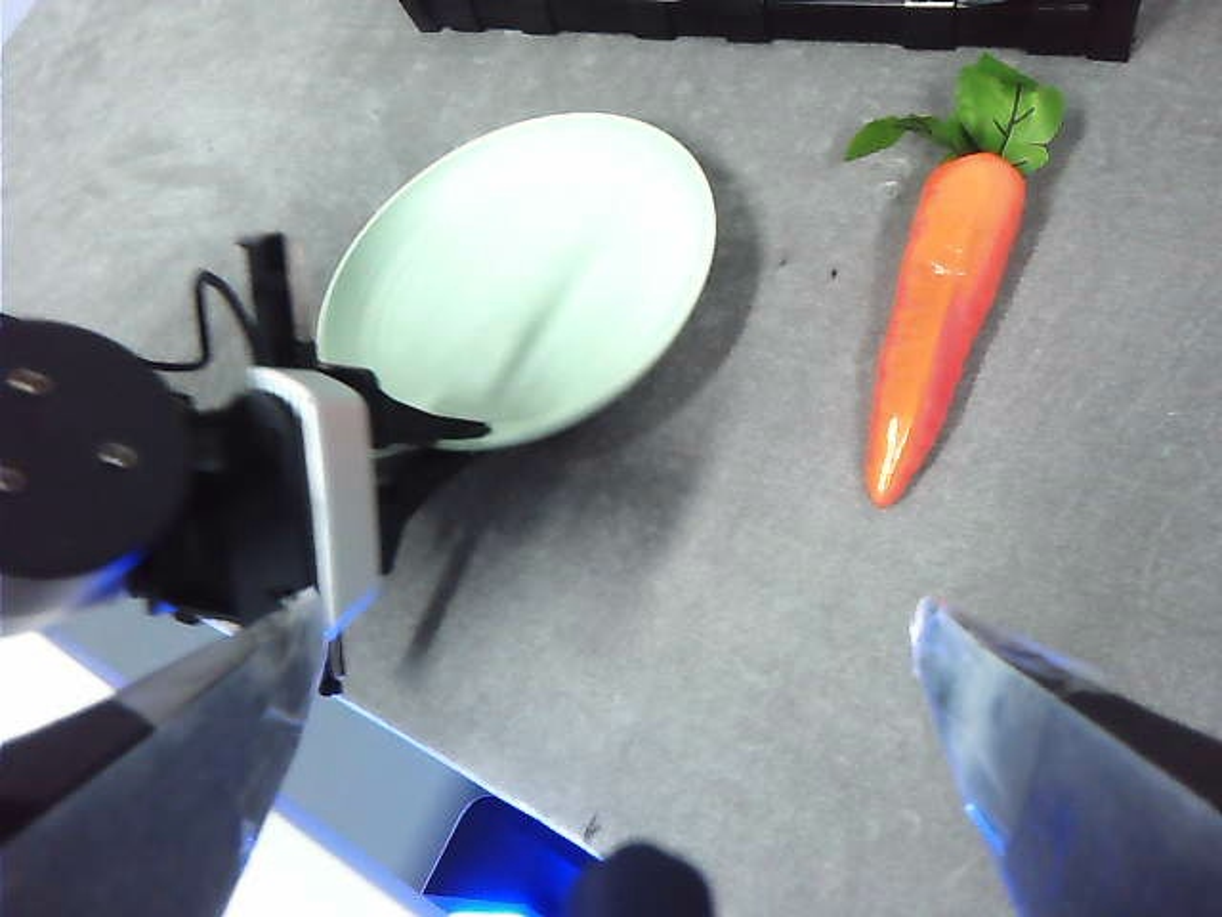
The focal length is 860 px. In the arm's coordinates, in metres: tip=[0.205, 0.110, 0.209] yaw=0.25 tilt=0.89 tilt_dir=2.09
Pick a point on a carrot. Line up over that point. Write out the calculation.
Carrot: pixel (940, 316)
Going straight down, the gripper lands at: (796, 780)
Error right in the picture: about 0.072 m
Error up in the picture: about 0.155 m
Picture right, in the arm's axes = (cos(yaw), sin(yaw)) = (cos(0.25), sin(0.25)) = (0.969, 0.247)
Picture up, in the arm's axes = (-sin(yaw), cos(yaw)) = (-0.247, 0.969)
Move = error right * picture right + error up * picture up = 0.072 * (0.969, 0.247) + 0.155 * (-0.247, 0.969) = (0.031, 0.168) m
Target = tip + move = (0.205, 0.110) + (0.031, 0.168) = (0.236, 0.278) m
Length of the move = sqrt(0.031^2 + 0.168^2) = 0.171 m
Lined up to begin with (within 0.02 m)? 0.171 >= 0.02, so no
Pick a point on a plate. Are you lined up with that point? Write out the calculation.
Plate: pixel (537, 258)
Going straight down, the gripper lands at: (796, 780)
Error right in the picture: about -0.106 m
Error up in the picture: about 0.247 m
Picture right, in the arm's axes = (cos(yaw), sin(yaw)) = (cos(0.25), sin(0.25)) = (0.969, 0.247)
Picture up, in the arm's axes = (-sin(yaw), cos(yaw)) = (-0.247, 0.969)
Move = error right * picture right + error up * picture up = -0.106 * (0.969, 0.247) + 0.247 * (-0.247, 0.969) = (-0.164, 0.213) m
Target = tip + move = (0.205, 0.110) + (-0.164, 0.213) = (0.041, 0.323) m
Length of the move = sqrt((-0.164)^2 + 0.213^2) = 0.269 m
Lined up (within 0.02 m)? 0.269 >= 0.02, so no
